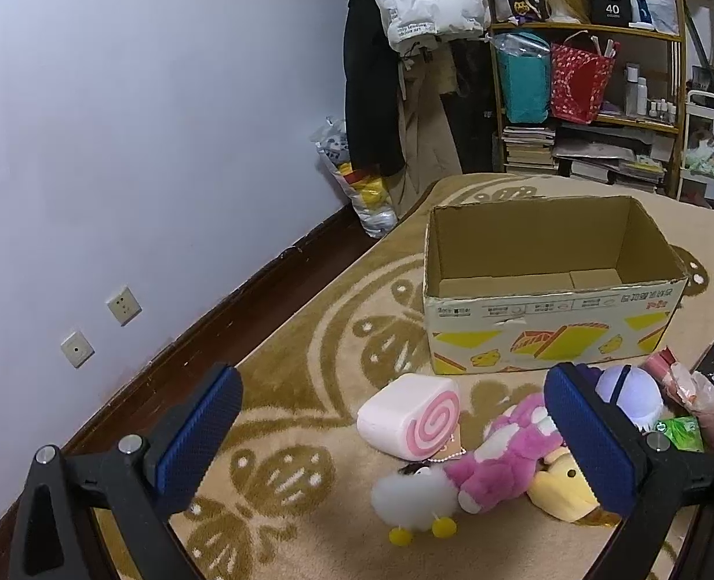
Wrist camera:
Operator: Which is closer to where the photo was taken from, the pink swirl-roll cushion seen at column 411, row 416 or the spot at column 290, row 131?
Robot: the pink swirl-roll cushion seen at column 411, row 416
